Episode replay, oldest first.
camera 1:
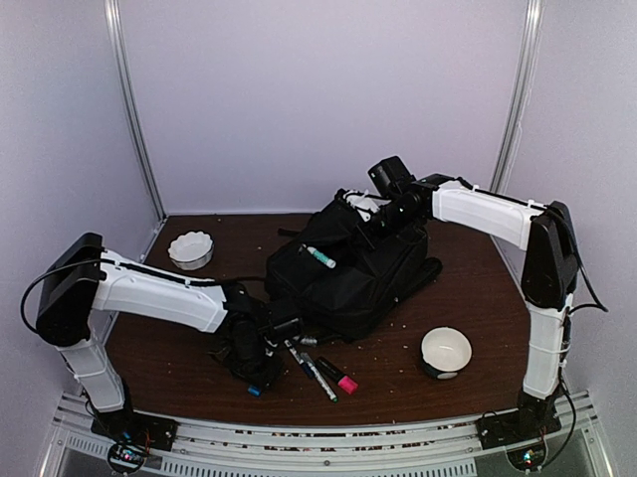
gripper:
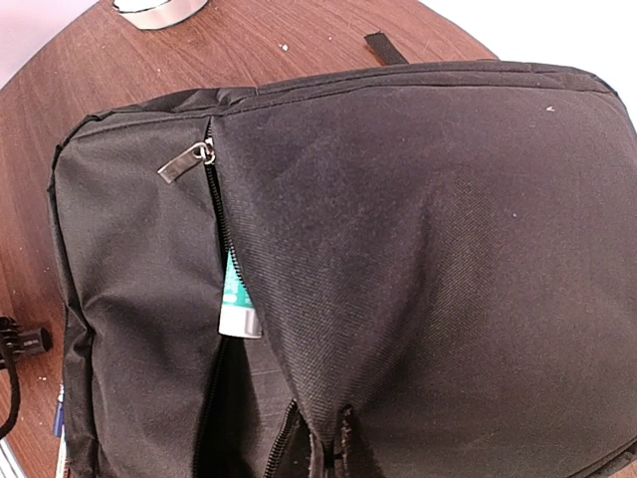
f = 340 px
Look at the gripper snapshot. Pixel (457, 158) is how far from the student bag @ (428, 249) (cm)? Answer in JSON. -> {"result_cm": 6.6}
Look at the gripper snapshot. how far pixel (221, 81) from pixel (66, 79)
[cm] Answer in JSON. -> {"result_cm": 24.3}
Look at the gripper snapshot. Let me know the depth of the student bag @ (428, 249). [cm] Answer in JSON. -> {"result_cm": 17.2}
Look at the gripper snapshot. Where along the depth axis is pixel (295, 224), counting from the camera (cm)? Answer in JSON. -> {"result_cm": 14.7}
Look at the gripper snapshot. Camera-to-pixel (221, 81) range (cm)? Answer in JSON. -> {"result_cm": 30.3}
